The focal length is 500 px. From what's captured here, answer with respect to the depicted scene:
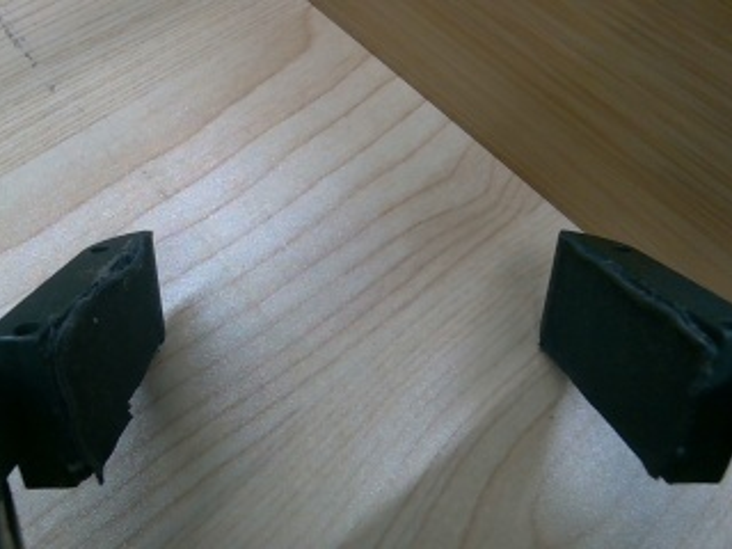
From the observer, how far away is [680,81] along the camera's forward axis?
0.270 feet

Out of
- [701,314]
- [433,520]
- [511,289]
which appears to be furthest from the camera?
[511,289]

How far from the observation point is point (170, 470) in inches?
3.43

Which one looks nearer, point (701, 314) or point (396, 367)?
point (701, 314)

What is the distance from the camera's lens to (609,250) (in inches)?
3.31

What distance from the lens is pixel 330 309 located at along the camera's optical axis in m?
0.103

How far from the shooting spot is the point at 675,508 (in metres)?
0.094

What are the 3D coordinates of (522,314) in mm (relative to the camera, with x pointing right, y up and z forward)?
(32, -8, 107)

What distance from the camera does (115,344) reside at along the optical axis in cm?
7.2

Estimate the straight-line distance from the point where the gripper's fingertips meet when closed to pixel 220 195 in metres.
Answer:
0.031

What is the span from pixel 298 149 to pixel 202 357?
0.054 metres

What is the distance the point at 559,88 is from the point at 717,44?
2.7 centimetres

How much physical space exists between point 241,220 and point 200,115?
3.3 cm

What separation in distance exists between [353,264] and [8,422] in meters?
0.068

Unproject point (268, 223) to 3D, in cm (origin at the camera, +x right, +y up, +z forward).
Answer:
(-2.2, 1.2, 11.0)

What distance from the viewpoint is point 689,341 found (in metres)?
0.066

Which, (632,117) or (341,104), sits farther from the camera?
(341,104)

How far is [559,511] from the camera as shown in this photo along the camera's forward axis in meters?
0.091

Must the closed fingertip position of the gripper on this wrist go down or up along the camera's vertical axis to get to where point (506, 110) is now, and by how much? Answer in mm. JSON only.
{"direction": "up", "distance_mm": 31}

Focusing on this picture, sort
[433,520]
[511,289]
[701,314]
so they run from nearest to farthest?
[701,314]
[433,520]
[511,289]

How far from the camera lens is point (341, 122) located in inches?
4.85

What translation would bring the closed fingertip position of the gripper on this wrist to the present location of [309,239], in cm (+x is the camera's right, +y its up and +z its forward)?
(-0.7, 0.3, 0.2)

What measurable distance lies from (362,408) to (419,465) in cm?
1.4

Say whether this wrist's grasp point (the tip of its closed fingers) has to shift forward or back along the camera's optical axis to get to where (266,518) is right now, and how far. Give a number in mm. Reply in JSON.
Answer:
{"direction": "back", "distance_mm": 22}

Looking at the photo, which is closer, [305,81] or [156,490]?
[156,490]

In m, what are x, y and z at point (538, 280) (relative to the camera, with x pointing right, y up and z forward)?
(0.037, -0.001, 0.110)
